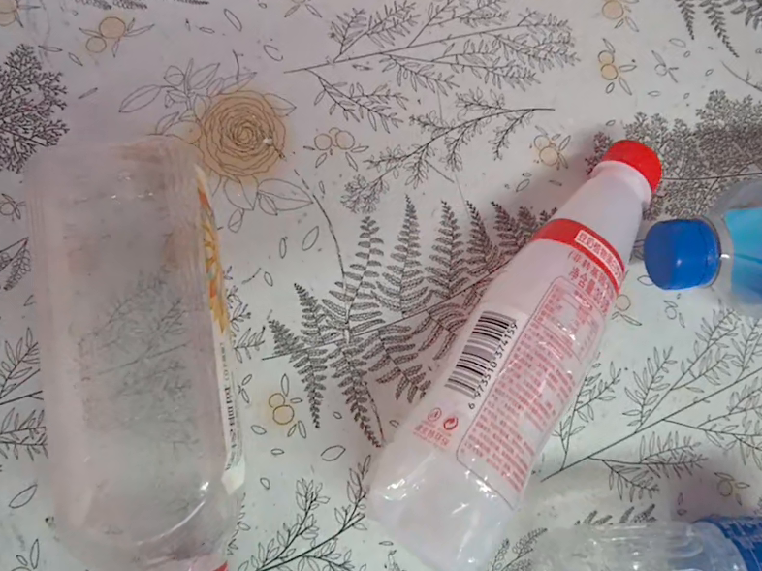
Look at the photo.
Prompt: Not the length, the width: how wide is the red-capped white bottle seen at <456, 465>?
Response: 5.0 cm

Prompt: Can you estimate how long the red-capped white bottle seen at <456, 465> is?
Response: 19.5 cm

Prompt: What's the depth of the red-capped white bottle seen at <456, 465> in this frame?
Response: 23.3 cm

